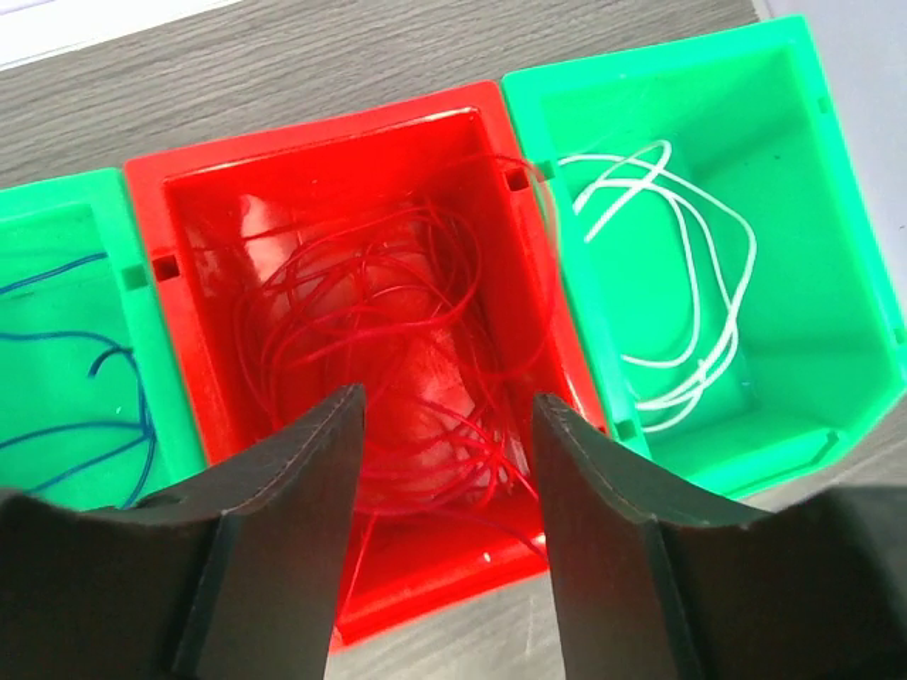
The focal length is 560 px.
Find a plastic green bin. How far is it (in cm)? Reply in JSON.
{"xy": [739, 98], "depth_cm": 22.5}
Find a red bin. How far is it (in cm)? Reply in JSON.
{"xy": [319, 170], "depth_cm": 18.9}
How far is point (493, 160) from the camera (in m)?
0.181
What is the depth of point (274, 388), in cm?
23.2
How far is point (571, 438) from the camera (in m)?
0.106
